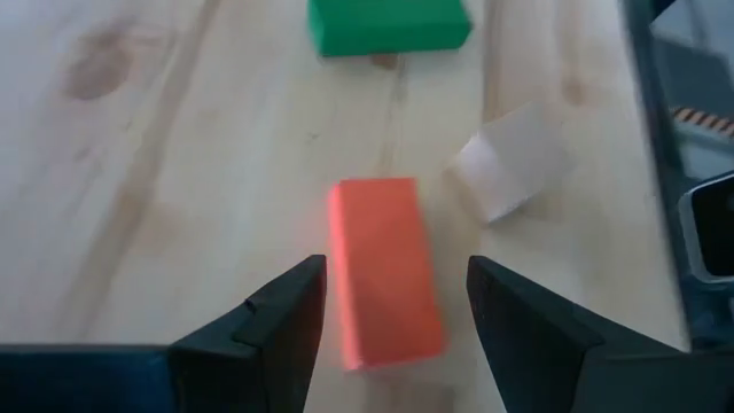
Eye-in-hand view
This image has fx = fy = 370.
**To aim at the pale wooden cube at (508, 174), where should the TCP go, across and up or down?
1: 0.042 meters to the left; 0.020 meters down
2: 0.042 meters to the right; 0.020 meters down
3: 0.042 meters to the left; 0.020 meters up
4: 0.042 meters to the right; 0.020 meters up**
4

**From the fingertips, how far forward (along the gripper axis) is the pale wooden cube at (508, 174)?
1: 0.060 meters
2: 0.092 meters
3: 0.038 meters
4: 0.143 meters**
3

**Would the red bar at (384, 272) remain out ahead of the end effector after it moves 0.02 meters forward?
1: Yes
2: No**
2

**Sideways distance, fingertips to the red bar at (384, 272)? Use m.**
0.005 meters to the left

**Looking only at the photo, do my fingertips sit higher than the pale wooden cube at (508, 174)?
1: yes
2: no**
2

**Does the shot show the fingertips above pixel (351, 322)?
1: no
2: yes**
2

